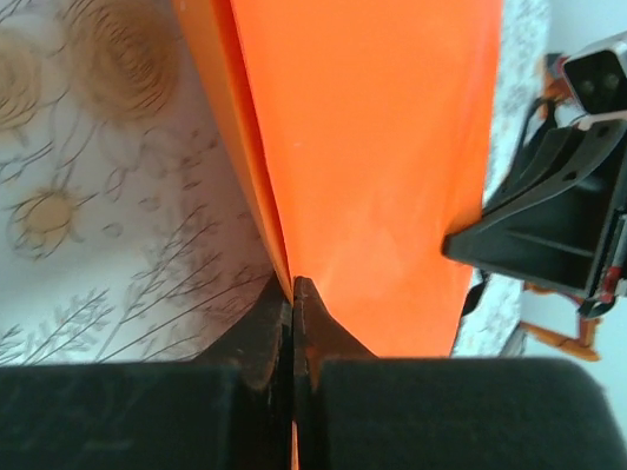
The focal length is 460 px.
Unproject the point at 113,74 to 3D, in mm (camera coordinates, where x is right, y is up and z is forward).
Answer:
(-60, 49, 135)

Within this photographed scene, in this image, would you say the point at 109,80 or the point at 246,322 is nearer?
the point at 246,322

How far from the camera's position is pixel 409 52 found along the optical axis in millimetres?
216

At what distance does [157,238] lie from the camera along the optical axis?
0.158 m

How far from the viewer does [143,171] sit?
149 millimetres

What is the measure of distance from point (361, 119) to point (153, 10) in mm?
96

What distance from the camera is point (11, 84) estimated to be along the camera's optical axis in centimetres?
11.3

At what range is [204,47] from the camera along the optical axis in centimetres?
13.9

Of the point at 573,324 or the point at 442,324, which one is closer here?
the point at 442,324

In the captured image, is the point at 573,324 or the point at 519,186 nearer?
the point at 519,186

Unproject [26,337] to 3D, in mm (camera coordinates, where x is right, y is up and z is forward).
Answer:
(-81, -29, 127)

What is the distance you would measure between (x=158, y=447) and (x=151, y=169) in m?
0.134

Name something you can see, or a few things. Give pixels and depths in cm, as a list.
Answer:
- paper [376,119]: 20.9 cm

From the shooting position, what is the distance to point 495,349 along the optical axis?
2.059 ft

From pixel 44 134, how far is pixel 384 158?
14.4 centimetres

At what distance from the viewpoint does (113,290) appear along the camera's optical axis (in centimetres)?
14.7

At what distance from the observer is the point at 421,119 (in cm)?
23.2

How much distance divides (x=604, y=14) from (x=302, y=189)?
64.6 cm
